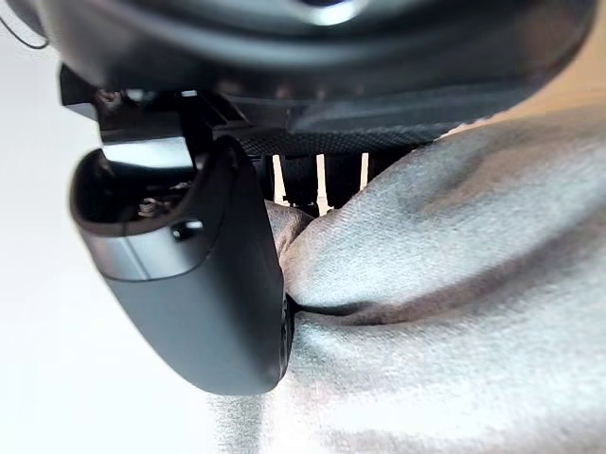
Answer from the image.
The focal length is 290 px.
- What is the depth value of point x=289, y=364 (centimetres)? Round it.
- 9 cm
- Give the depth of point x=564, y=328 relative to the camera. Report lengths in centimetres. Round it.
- 6 cm
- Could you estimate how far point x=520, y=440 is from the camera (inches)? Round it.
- 3 in
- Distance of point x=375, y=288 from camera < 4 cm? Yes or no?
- no
